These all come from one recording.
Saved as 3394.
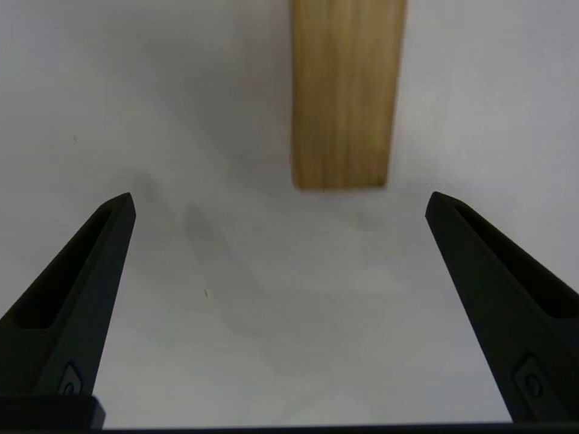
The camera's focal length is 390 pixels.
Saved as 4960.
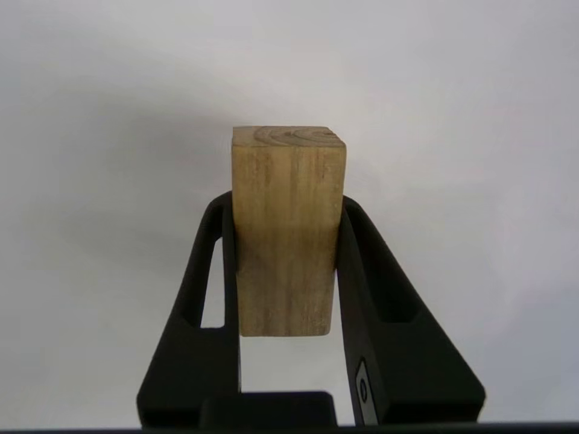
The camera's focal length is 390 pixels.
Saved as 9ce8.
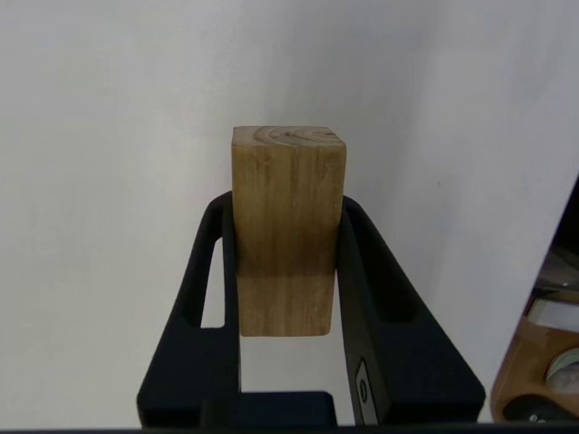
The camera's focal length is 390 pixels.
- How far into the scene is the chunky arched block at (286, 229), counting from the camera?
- Looks like 10.7 cm.
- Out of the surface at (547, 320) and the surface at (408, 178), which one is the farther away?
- The surface at (547, 320).
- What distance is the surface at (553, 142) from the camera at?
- It's about 18.8 cm away.
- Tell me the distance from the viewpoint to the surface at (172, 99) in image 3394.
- It's roughly 13.5 cm from the lens.
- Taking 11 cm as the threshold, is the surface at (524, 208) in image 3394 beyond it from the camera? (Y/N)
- Y
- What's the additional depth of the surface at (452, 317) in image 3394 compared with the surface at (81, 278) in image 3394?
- Estimated 11.1 cm.
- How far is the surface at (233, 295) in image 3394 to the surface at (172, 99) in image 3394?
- Around 8.9 cm, point to point.
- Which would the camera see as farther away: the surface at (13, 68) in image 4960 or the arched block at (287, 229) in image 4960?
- Farther: the surface at (13, 68) in image 4960
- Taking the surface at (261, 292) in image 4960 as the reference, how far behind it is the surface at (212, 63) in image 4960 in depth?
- 5.2 cm, approximately.
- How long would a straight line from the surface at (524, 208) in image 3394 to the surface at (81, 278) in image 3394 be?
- Somewhere around 16.6 cm.
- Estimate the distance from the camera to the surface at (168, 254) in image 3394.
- That's 16.3 cm.
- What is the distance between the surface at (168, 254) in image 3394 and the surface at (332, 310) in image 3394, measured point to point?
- Estimated: 7.9 cm.
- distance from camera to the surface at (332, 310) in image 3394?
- The camera is 18.4 cm from the surface at (332, 310) in image 3394.
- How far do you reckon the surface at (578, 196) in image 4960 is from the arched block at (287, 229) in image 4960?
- I get 21.2 cm.
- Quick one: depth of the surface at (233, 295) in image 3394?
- 17.5 cm, roughly.
